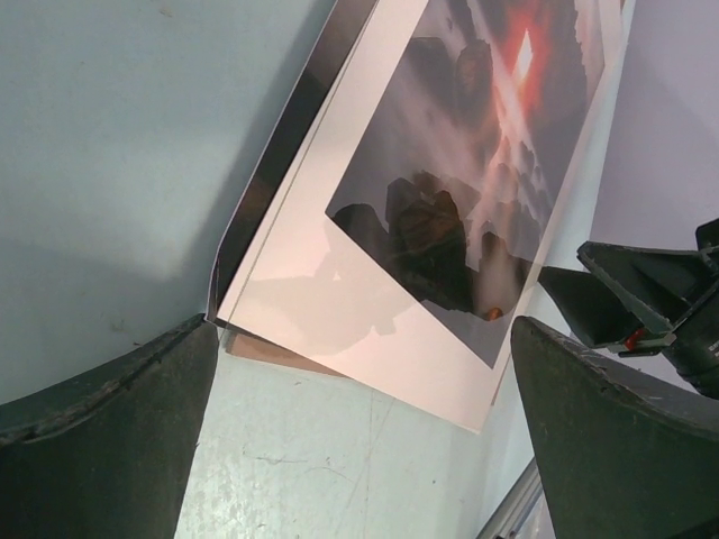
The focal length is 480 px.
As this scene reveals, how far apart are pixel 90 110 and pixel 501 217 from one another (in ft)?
0.865

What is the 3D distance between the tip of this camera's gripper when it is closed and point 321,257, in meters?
0.047

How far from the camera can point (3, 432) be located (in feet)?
0.212

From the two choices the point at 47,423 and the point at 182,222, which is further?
the point at 182,222

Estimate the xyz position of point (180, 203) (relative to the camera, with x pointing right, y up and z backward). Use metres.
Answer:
(-0.049, 0.018, -0.135)

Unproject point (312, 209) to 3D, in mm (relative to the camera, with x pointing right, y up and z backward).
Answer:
(-17, 22, -176)

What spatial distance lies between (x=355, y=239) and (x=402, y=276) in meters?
0.047

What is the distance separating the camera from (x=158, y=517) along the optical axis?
4.04 inches

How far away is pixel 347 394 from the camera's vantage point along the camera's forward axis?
0.228 metres

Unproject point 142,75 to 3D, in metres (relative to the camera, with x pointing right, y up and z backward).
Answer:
(-0.053, 0.047, -0.119)

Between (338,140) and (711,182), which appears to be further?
(711,182)

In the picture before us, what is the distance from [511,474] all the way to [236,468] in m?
0.438

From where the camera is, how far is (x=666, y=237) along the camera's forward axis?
56.1cm

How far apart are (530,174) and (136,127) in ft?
0.960

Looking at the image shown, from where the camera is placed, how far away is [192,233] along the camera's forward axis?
14.0cm

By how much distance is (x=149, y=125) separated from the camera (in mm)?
123

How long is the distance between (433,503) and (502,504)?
0.754 feet

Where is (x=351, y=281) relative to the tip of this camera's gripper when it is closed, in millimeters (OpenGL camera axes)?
(-7, 13, -55)

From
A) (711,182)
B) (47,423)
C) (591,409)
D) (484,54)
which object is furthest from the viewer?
(711,182)

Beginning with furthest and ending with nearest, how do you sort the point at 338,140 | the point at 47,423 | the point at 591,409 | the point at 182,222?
the point at 338,140
the point at 182,222
the point at 591,409
the point at 47,423

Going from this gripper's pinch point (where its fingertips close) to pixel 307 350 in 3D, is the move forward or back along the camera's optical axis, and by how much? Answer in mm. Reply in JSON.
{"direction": "forward", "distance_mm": 45}

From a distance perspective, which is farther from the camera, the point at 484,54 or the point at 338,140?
the point at 484,54

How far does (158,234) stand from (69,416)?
6.5 centimetres

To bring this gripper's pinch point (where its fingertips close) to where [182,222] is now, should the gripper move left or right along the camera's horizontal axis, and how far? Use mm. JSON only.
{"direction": "left", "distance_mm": 53}

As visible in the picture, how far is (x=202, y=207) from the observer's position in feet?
0.462

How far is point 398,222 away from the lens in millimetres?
223

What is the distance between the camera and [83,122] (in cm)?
11.1
